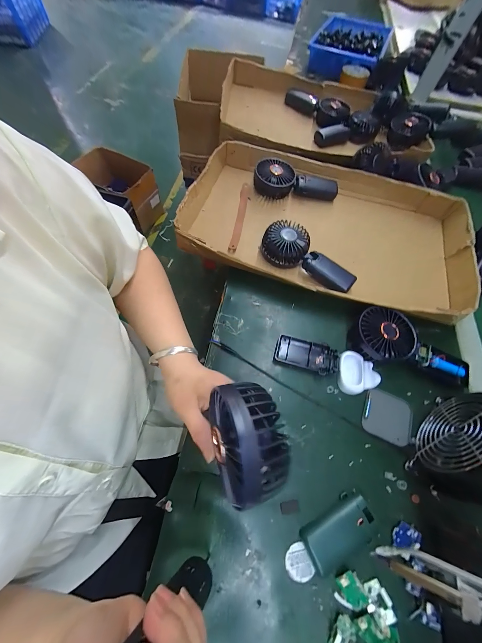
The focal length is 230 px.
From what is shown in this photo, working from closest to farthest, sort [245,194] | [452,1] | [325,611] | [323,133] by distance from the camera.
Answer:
[325,611], [245,194], [323,133], [452,1]

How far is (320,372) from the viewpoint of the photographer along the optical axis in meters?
0.349

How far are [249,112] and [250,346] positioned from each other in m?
0.692

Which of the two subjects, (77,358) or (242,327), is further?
(242,327)

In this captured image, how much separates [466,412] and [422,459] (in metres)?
0.077

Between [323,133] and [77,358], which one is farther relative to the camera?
[323,133]

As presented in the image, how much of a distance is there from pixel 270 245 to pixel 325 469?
35.0 centimetres

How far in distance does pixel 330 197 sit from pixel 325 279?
0.749 ft

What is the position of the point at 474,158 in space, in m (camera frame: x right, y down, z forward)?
(0.602, -0.418, 0.605)

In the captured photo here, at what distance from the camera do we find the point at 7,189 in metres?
0.162

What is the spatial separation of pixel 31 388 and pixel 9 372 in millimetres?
20

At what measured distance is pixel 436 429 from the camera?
0.303 metres

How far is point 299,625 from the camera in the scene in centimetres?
24.3

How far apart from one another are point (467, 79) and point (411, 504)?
3.788ft

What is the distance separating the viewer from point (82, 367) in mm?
216

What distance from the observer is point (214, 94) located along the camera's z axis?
862 millimetres

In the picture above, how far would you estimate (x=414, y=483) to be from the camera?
0.303 m

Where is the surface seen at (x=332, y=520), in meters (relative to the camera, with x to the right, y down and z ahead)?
(0.106, 0.232, 0.274)

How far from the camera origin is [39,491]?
0.622 ft

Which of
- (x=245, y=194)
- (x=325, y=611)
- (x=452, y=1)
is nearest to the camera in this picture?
(x=325, y=611)

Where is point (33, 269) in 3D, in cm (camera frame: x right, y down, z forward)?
(-16.0, -4.0, 18.1)

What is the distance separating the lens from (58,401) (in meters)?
0.198

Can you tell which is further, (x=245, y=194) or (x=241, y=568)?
(x=245, y=194)
